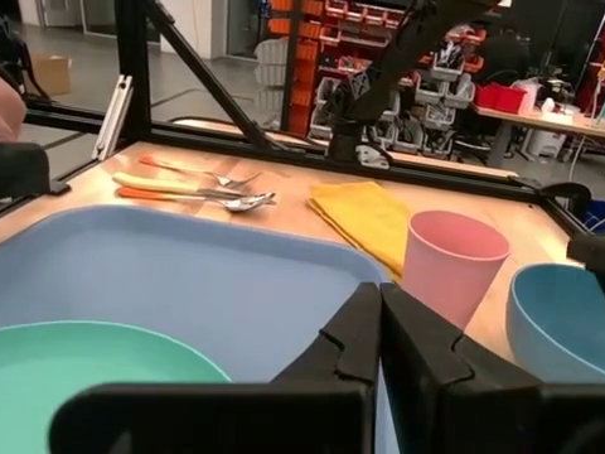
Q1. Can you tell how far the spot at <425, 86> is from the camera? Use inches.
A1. approx. 93.6 in

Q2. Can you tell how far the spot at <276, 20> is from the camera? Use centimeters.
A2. approx. 269.5 cm

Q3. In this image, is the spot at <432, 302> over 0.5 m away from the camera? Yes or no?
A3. no

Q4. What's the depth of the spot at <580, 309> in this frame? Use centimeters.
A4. approx. 34.2 cm

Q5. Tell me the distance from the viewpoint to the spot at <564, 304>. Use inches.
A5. approx. 13.7 in

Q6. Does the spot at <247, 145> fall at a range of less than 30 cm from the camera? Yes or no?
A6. no

